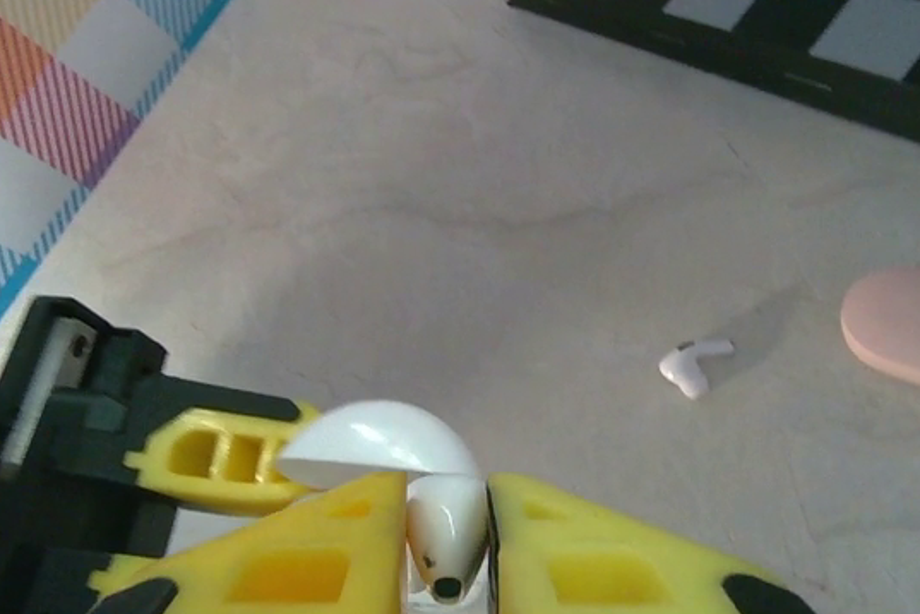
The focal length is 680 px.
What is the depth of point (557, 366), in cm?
33.7
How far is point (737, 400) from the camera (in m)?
0.292
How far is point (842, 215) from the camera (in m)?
0.305
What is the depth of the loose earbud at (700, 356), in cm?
30.7
